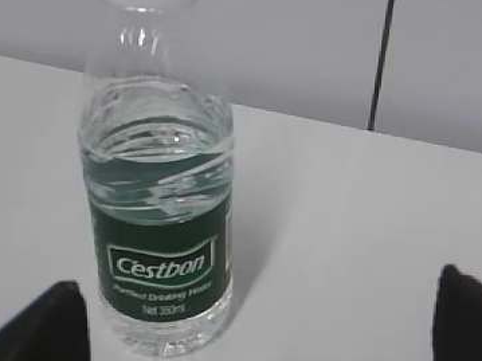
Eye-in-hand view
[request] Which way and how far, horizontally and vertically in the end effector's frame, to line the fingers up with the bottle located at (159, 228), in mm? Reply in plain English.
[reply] Move the gripper 38 mm left and 52 mm down.
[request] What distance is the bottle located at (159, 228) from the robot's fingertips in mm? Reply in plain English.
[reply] The bottle located at (159, 228) is 143 mm away.
